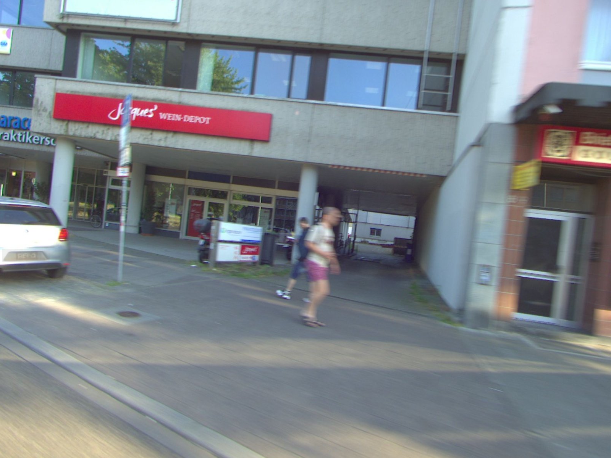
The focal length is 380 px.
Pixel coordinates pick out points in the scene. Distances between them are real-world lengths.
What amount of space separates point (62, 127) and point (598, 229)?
53.7 feet

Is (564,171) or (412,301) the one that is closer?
(564,171)

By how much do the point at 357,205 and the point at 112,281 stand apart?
827 inches

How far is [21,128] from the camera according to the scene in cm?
1965

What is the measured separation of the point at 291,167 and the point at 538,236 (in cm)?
917

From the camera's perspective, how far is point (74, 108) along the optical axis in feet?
45.7

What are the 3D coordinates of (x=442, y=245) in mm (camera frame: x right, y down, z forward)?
(3765, 448, 10166)

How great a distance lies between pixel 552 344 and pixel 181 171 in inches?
713

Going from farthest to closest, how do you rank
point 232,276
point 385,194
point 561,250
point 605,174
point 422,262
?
1. point 385,194
2. point 422,262
3. point 232,276
4. point 561,250
5. point 605,174

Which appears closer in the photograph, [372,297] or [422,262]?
[372,297]

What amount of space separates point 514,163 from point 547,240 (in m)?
1.73

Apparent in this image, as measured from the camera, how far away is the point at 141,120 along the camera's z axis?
1357 centimetres

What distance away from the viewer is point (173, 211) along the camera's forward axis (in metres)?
20.1

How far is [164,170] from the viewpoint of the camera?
2007cm

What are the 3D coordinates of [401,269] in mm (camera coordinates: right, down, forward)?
(4680, 1887, 17990)

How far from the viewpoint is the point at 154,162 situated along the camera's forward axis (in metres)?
17.8

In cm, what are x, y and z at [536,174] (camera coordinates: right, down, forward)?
(369, -83, 585)

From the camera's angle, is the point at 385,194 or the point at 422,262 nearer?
the point at 422,262

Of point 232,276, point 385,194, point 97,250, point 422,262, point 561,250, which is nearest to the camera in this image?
point 561,250

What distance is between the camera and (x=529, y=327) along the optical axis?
644 centimetres

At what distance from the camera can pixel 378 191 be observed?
59.0 feet

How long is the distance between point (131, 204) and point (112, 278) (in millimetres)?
12474

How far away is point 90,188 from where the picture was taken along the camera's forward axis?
29.9 metres
